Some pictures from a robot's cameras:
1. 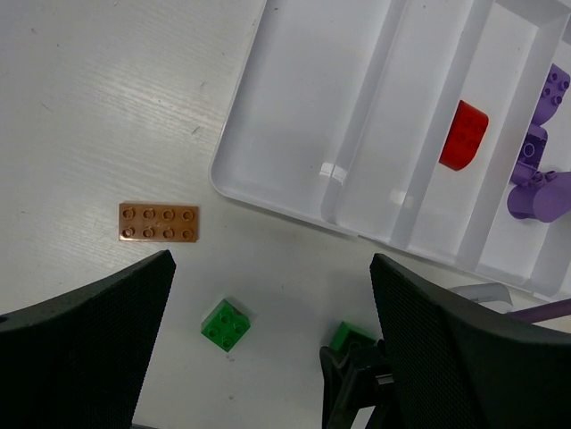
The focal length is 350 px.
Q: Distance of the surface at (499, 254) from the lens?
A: 374 millimeters
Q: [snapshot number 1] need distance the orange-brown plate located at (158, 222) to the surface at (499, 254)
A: 351 millimeters
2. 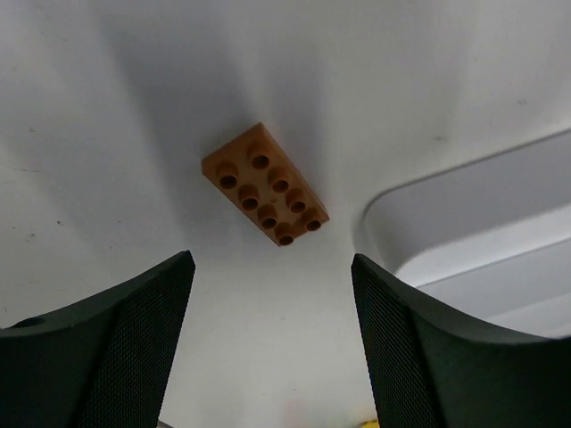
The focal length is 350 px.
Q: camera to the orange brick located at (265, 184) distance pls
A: 154 millimeters
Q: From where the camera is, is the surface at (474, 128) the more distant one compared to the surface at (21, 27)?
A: Yep
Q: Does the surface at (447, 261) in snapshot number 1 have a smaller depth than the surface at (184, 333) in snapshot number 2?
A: Nope
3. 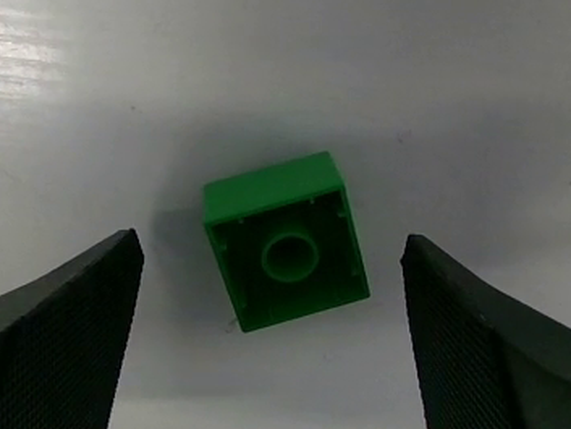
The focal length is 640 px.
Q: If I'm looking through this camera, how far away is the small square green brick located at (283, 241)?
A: 144 millimeters
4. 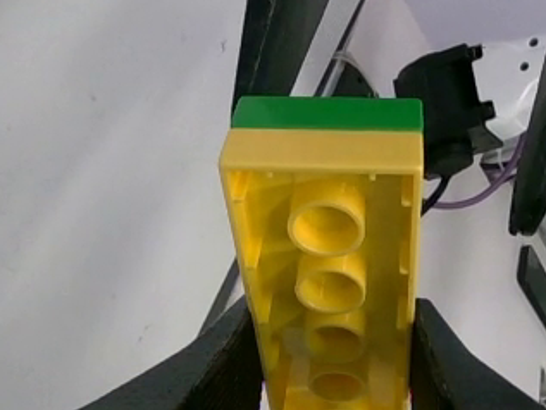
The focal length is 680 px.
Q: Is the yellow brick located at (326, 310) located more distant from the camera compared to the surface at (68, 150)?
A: Nope
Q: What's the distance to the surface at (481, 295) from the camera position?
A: 773 millimeters
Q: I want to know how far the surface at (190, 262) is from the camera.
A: 431 millimeters
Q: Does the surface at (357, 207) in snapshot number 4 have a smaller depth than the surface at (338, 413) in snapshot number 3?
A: Yep
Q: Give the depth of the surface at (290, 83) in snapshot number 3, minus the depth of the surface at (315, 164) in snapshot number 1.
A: -177 millimeters
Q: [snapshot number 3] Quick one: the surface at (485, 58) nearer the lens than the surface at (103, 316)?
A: Nope
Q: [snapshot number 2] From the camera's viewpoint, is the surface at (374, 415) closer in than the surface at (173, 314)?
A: Nope
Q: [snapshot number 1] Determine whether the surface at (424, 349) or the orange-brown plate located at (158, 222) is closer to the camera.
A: The surface at (424, 349)
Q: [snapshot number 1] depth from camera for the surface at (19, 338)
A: 65 millimeters
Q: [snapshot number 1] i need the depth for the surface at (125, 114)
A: 287 millimeters
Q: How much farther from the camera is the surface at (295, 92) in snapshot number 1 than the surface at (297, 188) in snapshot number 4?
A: 207 millimeters
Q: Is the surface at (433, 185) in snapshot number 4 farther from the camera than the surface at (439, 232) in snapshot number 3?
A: Yep
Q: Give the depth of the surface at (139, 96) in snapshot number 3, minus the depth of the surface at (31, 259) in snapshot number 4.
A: -208 millimeters
